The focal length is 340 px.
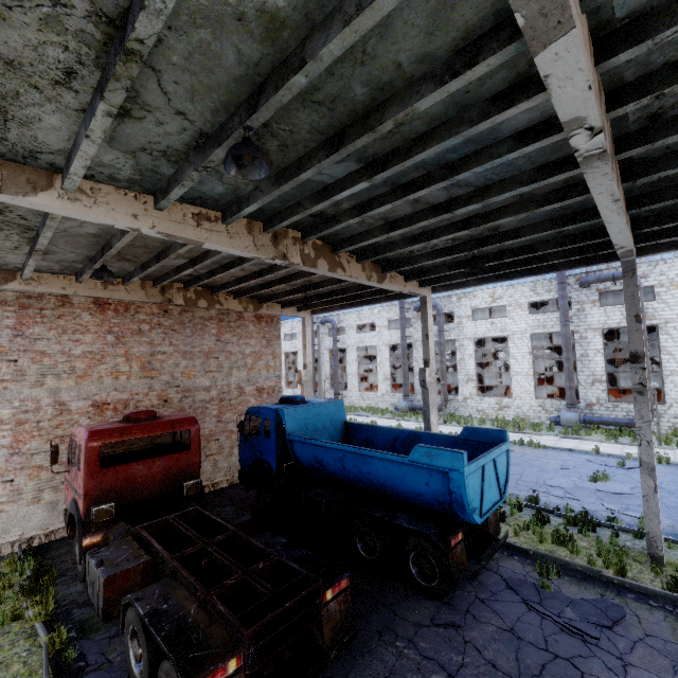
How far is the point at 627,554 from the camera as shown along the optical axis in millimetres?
8578

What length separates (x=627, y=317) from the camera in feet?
29.1

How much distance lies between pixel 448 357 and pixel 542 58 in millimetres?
76534

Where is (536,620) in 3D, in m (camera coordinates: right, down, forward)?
(3.88, 5.53, 6.66)

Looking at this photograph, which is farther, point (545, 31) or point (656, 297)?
point (656, 297)

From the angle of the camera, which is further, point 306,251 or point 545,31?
point 306,251

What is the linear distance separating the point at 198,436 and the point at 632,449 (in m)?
21.5

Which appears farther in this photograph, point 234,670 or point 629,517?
point 629,517

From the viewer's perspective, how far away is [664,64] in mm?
3941

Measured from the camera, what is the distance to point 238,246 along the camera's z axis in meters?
7.15

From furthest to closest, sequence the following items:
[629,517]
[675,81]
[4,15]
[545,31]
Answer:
[629,517]
[675,81]
[4,15]
[545,31]

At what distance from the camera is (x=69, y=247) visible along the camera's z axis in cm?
829

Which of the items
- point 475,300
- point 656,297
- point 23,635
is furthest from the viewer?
point 475,300

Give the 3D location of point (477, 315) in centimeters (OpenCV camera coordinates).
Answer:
(1794, -309, 4400)

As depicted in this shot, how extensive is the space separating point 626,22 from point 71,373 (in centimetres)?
1459

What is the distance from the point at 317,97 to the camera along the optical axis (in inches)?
158

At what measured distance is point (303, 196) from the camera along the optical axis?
6602 mm

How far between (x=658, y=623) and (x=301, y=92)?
1085cm

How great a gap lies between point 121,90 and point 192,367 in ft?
39.2

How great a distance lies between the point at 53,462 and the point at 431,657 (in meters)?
9.78

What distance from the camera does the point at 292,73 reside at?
10.9 ft

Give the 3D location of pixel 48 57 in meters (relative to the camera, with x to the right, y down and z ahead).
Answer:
(-2.73, -2.64, 3.19)

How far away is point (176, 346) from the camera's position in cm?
1359
